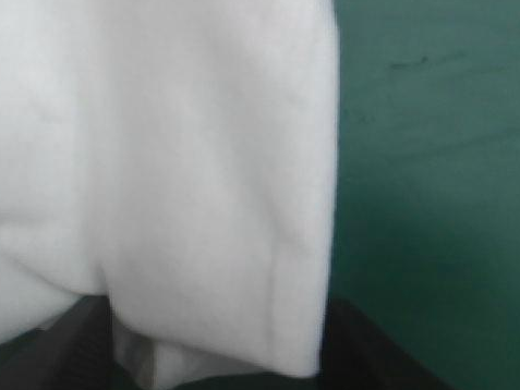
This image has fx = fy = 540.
The cloth at (87, 126): left or right of the hand?
a) left
b) right
Answer:
a) left
How far must the end effector move forward until its tips are level with the cloth at (87, 126)? Answer in centimetres.
Answer:
0.6 cm
In the gripper's camera frame: up or down to point at the cloth at (87, 126)?
a) up
b) down
Answer:
a) up
